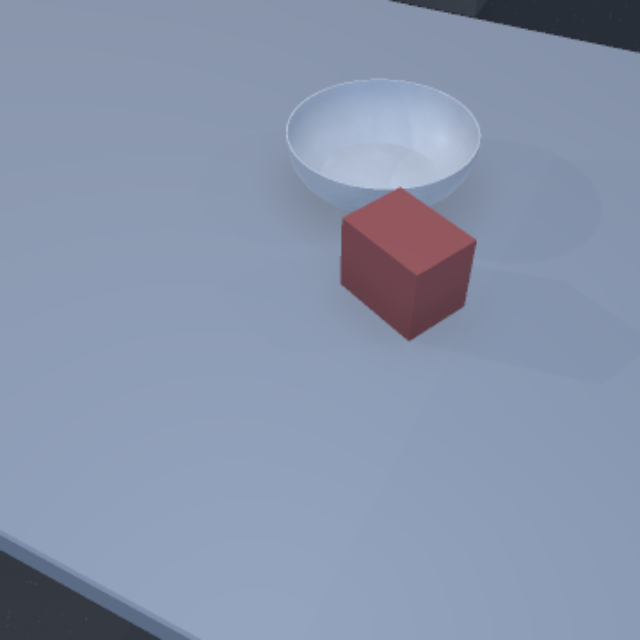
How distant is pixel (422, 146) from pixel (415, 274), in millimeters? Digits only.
223
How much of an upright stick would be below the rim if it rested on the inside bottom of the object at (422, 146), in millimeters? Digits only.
45
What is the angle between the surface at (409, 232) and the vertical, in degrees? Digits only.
90
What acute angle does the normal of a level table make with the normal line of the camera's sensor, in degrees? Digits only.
43
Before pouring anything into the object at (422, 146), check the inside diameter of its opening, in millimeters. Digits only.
149
